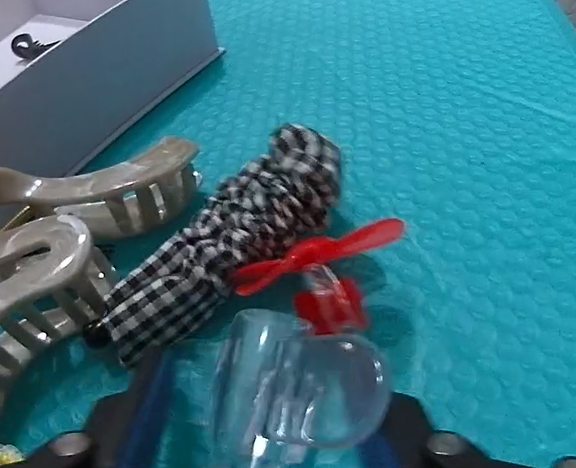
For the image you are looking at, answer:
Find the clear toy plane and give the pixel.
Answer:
[290, 427]

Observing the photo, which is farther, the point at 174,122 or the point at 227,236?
the point at 174,122

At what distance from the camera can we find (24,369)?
5.04 inches

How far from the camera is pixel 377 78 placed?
7.89 inches

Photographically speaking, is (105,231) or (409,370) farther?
(105,231)

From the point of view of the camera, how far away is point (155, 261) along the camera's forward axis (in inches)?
4.98

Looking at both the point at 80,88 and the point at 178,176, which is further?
the point at 80,88

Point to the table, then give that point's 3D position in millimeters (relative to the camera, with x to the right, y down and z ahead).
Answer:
(488, 149), at (81, -34, 167)

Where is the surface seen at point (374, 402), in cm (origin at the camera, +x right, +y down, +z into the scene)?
(1.9, 3.7, 9.3)

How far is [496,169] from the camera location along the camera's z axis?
0.526 ft

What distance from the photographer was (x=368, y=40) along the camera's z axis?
0.219 m

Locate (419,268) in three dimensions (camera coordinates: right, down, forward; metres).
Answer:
(0.043, 0.011, 0.143)

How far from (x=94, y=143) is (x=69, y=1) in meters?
0.174

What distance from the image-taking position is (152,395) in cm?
9.5

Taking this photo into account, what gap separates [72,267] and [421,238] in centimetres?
11.0

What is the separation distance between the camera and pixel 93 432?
0.080 meters

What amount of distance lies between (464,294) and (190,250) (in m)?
0.086

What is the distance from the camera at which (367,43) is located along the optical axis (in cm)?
21.8

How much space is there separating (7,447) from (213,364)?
2.74 inches
